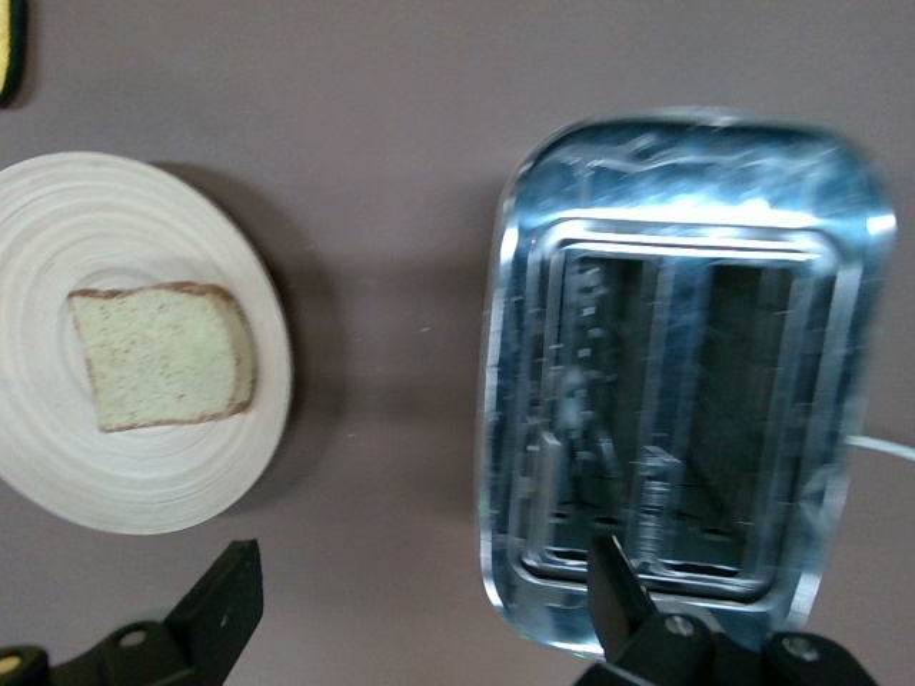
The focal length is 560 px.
What movement along the gripper's own three axes takes its tips to the plate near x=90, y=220? -> Left 27.0 cm / up 12.5 cm / forward 27.5 cm.
